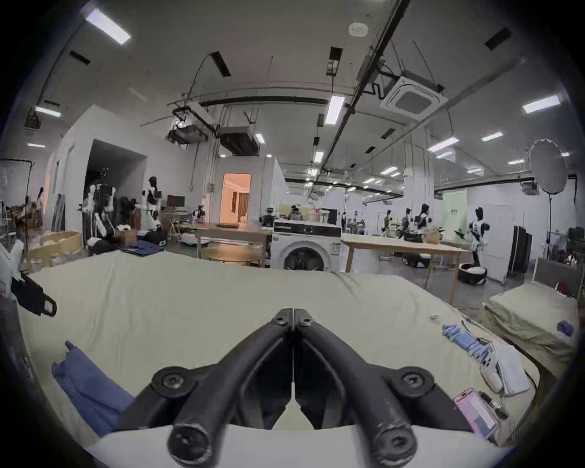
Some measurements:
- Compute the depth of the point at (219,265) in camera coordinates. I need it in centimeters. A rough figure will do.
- Roughly 98 centimeters
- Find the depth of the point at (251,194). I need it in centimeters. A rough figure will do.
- Roughly 632 centimeters
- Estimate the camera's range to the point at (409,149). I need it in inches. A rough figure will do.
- Roughly 210 inches
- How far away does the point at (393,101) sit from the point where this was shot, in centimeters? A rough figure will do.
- Roughly 225 centimeters
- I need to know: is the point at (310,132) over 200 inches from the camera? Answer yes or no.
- Yes
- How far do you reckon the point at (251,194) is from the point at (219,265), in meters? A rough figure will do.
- Roughly 5.71 meters
